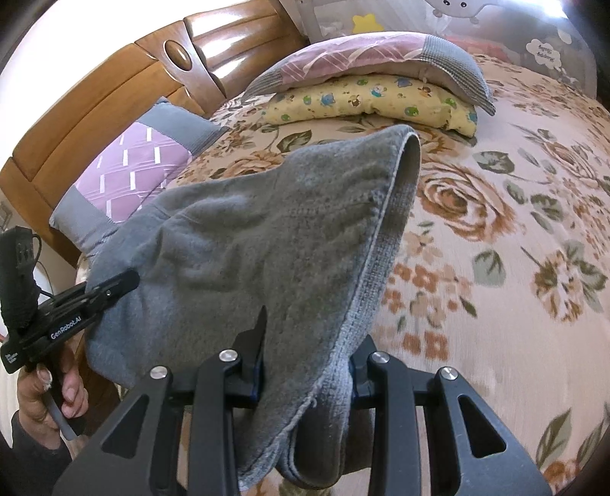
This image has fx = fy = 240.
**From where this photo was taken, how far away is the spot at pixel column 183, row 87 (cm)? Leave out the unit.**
70

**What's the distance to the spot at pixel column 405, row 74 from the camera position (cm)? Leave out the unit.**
31

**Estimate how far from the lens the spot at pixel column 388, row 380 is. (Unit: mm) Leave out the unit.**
64

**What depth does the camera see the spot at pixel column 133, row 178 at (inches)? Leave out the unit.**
21

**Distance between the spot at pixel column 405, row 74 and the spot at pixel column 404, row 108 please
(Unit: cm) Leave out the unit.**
8

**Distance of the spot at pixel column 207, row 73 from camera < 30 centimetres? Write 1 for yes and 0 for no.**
0

